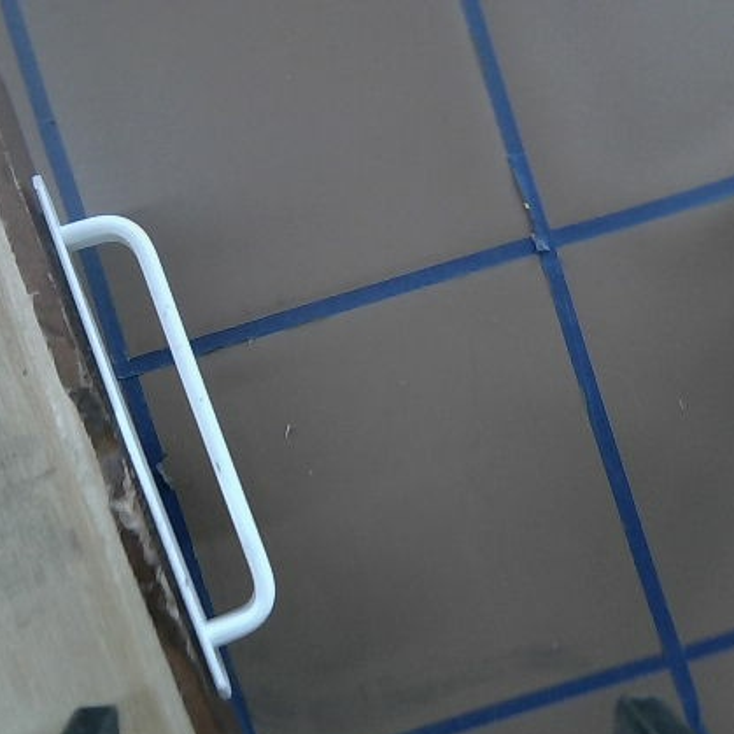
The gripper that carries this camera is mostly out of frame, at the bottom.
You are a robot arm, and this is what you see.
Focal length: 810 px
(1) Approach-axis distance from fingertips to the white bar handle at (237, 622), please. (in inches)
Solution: about 5.4 in
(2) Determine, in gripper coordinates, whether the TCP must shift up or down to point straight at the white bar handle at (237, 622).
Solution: down
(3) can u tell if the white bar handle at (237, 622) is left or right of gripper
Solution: left
